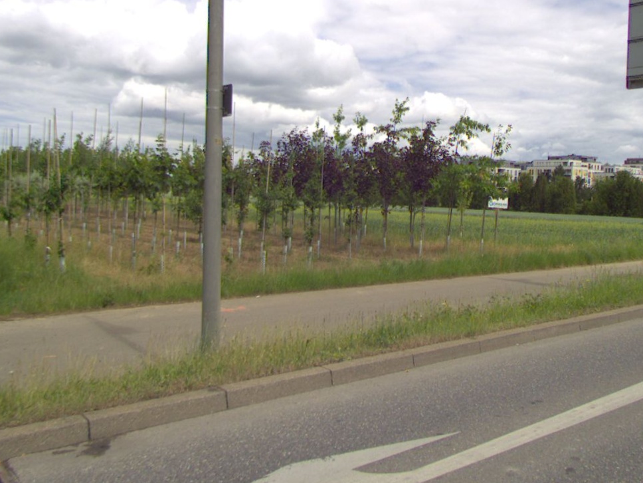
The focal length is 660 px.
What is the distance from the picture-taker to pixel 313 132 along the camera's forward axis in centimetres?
3342

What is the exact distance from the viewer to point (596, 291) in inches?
391

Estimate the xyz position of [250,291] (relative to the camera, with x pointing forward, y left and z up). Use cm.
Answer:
(1380, 147, -99)

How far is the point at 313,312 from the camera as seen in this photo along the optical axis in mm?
11546

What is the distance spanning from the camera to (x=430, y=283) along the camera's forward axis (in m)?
16.2

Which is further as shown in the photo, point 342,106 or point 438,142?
point 342,106

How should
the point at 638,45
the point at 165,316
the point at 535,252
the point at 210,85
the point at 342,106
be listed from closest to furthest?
the point at 210,85
the point at 165,316
the point at 638,45
the point at 535,252
the point at 342,106

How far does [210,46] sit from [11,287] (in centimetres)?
991

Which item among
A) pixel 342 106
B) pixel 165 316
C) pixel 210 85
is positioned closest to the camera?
pixel 210 85

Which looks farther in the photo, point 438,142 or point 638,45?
point 438,142

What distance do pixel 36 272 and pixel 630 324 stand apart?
11725 millimetres

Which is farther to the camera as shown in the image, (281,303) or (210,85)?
(281,303)

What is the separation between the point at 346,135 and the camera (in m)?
31.8

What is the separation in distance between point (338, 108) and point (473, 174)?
28.4 feet

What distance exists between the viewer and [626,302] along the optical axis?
9.18m

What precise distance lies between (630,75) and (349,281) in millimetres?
7821

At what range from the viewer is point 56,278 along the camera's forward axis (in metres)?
14.1

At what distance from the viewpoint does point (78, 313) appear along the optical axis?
434 inches

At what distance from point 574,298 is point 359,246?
60.2 feet

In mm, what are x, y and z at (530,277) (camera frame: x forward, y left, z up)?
(17879, -5685, -932)

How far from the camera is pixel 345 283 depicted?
616 inches

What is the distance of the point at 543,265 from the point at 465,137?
23.0ft

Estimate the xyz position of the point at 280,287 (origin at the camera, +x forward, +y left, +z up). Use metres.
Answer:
(14.36, 0.87, -0.95)
